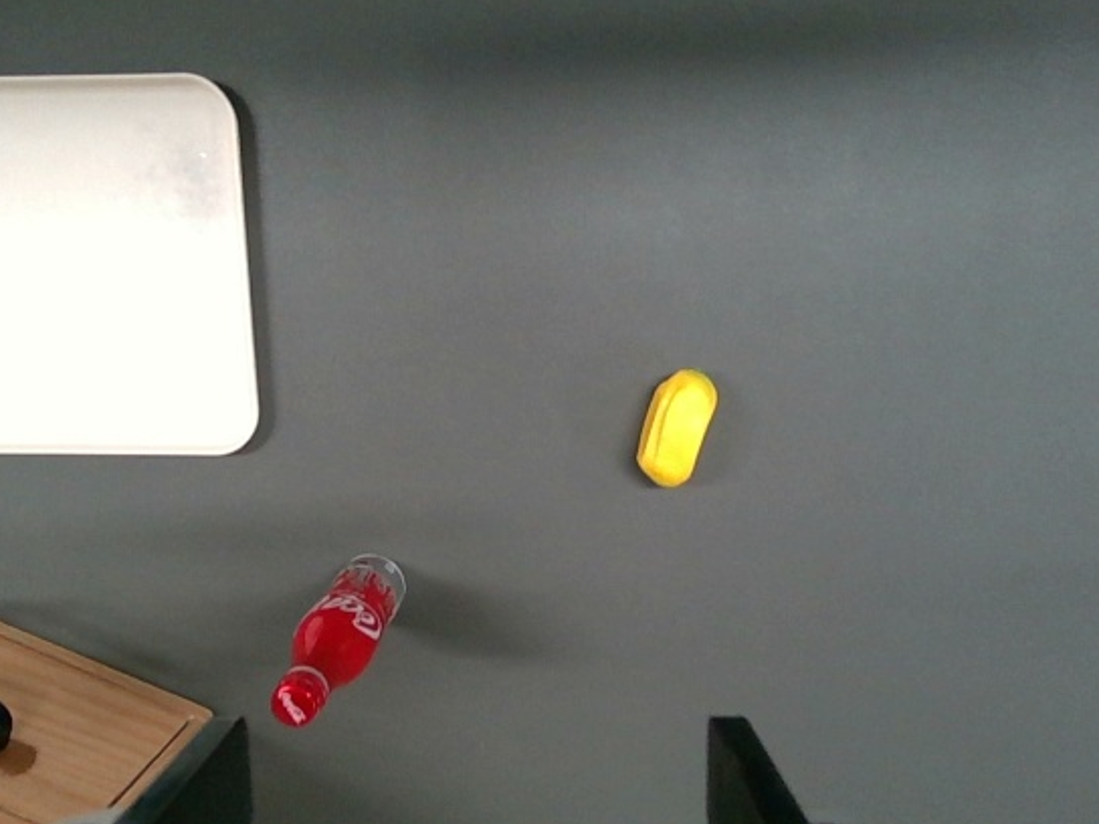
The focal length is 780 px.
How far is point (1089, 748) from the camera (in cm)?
62.0
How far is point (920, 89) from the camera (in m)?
0.519
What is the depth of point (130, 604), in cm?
62.3
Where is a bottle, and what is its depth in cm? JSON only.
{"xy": [336, 637], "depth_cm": 49.1}
